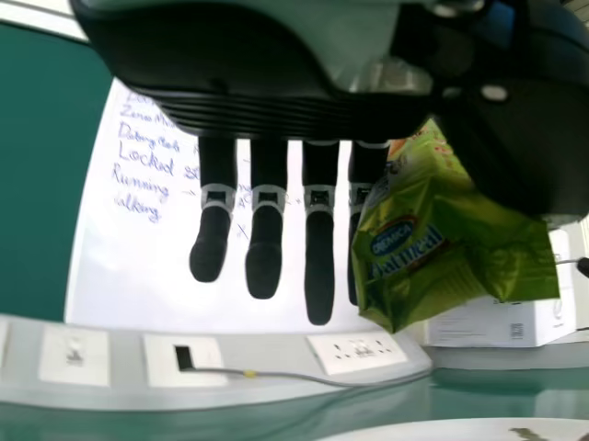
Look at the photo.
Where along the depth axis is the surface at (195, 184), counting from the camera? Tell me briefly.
The camera is separated from the surface at (195, 184) by 535 mm.
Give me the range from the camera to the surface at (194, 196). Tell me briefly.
Relative to the camera, the surface at (194, 196) sits at a depth of 530 mm.
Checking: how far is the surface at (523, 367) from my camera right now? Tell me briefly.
The z-distance from the camera to the surface at (523, 367) is 572 mm.
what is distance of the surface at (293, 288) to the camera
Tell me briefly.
In camera coordinates, the surface at (293, 288) has a depth of 599 mm.
